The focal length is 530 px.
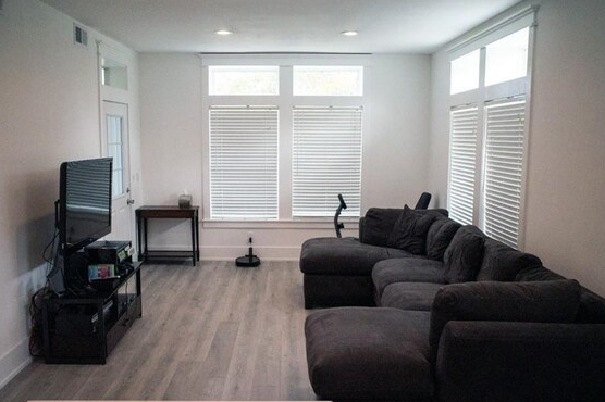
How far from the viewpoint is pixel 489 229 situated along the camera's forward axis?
4839 millimetres

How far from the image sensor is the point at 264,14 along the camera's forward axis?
4476 mm

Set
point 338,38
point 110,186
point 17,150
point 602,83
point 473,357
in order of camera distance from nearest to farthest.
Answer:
point 473,357, point 602,83, point 17,150, point 110,186, point 338,38

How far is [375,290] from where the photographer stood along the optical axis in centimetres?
466

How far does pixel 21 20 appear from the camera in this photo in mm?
3724

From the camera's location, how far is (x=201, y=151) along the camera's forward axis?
6844 millimetres

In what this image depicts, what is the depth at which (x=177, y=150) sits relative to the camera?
22.4ft

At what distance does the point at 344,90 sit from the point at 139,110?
2.66 metres

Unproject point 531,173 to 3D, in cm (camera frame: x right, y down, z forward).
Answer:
(171, -21, 397)

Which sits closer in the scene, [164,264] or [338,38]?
[338,38]

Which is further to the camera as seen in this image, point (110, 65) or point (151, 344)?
point (110, 65)

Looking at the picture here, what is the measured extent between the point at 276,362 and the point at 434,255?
5.97 ft

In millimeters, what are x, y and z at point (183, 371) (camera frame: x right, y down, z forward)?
(-837, 1196, 3666)

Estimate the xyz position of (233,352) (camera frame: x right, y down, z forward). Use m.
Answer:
(-0.53, 1.16, 3.99)

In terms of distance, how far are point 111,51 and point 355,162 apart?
324cm

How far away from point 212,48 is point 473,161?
328 centimetres

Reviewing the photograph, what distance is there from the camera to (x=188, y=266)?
6.61m

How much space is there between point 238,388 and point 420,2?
3.10 metres

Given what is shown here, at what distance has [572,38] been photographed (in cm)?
342

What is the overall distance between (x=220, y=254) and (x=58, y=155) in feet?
10.0

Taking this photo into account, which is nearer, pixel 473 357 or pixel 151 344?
pixel 473 357

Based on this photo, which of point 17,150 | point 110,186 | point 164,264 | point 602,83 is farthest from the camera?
point 164,264

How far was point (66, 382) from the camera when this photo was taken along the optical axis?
3.45 m
